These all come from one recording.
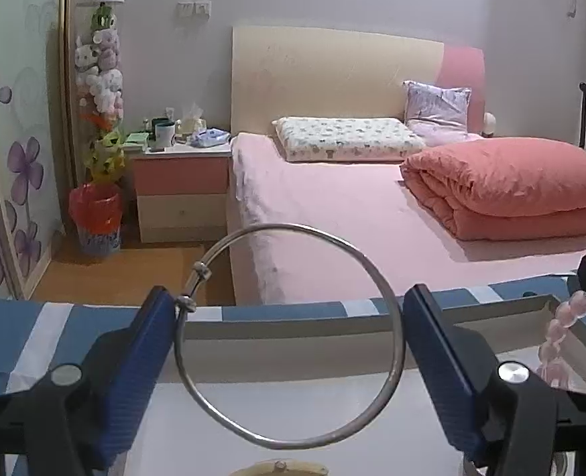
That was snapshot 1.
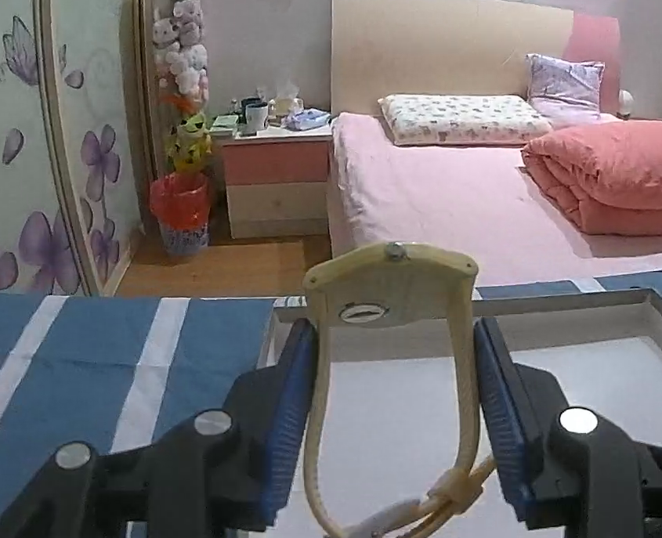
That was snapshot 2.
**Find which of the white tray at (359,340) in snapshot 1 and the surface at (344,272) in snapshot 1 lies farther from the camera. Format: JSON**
{"answer": "surface at (344,272) in snapshot 1"}

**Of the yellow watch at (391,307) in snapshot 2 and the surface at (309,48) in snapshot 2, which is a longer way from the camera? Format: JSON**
{"answer": "surface at (309,48) in snapshot 2"}

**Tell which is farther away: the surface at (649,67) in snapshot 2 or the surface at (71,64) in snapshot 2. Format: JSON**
{"answer": "surface at (649,67) in snapshot 2"}

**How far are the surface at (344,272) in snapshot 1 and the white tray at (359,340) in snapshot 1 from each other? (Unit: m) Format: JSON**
{"answer_m": 0.71}

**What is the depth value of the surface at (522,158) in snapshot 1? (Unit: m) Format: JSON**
{"answer_m": 1.16}

